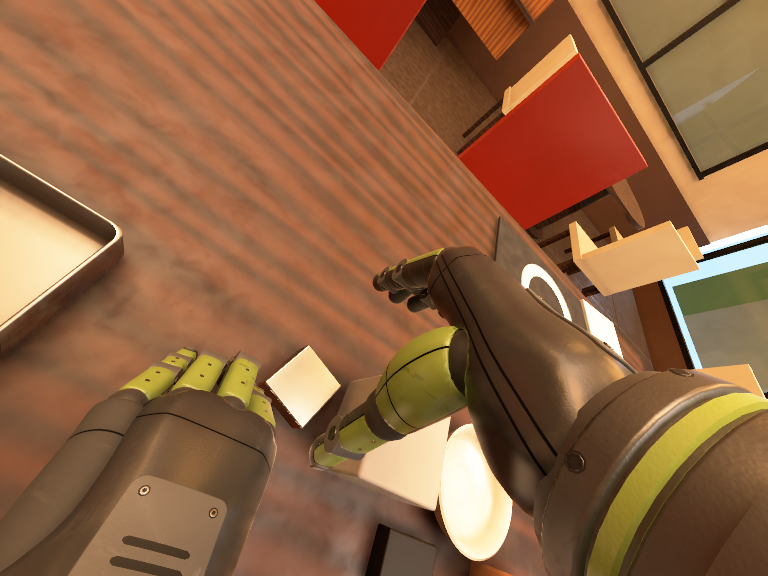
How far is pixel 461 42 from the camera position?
3.42 meters

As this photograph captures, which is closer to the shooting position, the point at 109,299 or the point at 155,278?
the point at 109,299

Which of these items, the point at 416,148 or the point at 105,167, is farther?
the point at 416,148

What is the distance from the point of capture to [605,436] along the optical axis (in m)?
0.06

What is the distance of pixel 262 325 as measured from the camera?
268 millimetres

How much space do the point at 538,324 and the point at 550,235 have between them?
12.008 feet

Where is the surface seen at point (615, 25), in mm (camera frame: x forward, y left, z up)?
(2972, -2350, 2665)

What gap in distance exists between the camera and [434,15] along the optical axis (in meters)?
2.92

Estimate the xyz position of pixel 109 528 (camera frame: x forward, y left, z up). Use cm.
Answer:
(8.7, 8.2, -7.1)

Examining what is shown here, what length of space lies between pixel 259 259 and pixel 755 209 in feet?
20.44

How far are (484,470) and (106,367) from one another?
0.38 m

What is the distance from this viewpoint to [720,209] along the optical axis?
3973 mm

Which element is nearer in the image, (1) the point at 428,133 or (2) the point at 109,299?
(2) the point at 109,299

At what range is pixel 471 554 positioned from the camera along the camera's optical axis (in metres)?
0.28

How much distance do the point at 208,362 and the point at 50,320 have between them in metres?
0.12

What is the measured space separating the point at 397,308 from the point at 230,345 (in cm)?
19.7

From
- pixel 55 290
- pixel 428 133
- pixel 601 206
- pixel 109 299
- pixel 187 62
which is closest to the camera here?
pixel 55 290

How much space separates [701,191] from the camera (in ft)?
12.74

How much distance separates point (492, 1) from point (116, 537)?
365.0 cm

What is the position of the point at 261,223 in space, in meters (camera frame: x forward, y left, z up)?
(0.303, 0.127, 0.067)

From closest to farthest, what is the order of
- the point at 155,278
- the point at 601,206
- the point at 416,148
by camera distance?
the point at 155,278 < the point at 416,148 < the point at 601,206

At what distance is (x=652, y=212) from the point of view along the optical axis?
4.20 m

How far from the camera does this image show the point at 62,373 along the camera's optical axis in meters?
0.18
